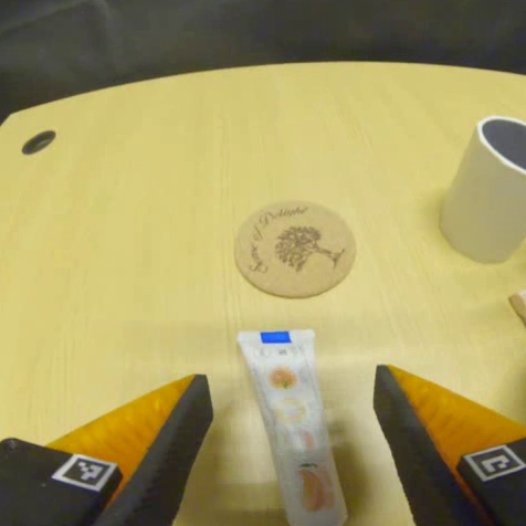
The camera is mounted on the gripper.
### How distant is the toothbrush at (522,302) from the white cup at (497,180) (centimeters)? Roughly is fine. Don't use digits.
twelve centimetres

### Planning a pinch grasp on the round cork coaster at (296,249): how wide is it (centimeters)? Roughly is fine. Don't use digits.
ten centimetres

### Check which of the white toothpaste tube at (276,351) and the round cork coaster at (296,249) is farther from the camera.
the round cork coaster

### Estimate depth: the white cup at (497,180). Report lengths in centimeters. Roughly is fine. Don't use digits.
twenty-one centimetres

